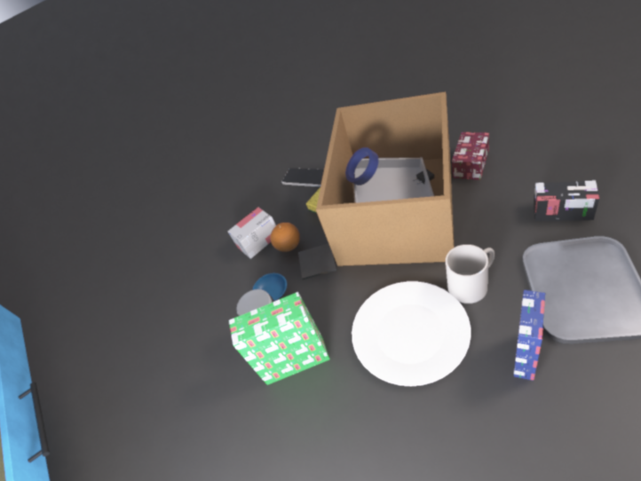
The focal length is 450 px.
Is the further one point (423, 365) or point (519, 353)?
point (423, 365)

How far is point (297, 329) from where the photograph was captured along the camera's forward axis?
929mm

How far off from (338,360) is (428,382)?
20.9 cm

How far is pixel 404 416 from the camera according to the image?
36.31 inches

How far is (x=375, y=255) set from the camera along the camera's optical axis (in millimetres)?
1160

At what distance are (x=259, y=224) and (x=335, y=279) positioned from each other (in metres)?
0.276

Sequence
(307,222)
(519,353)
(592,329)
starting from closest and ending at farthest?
1. (519,353)
2. (592,329)
3. (307,222)

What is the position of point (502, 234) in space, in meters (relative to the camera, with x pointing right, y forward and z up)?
(0.457, 1.145, 0.014)

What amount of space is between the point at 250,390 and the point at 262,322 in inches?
8.97

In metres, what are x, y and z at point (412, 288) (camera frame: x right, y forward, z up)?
(0.221, 1.096, -0.117)

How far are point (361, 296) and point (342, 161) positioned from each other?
393 mm

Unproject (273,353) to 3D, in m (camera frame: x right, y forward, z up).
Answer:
(-0.101, 0.964, -0.242)

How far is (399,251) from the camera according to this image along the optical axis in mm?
1135

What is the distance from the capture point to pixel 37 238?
1.679 m

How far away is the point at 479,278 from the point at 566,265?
227 mm

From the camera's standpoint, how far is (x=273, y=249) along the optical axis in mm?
1320

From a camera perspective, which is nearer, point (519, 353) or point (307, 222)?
point (519, 353)

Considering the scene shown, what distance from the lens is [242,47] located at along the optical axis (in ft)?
7.474

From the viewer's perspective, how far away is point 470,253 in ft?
3.410

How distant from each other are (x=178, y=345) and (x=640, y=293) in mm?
1082

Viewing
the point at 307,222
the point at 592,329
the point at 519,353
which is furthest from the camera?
the point at 307,222

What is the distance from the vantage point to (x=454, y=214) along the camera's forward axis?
1229 millimetres
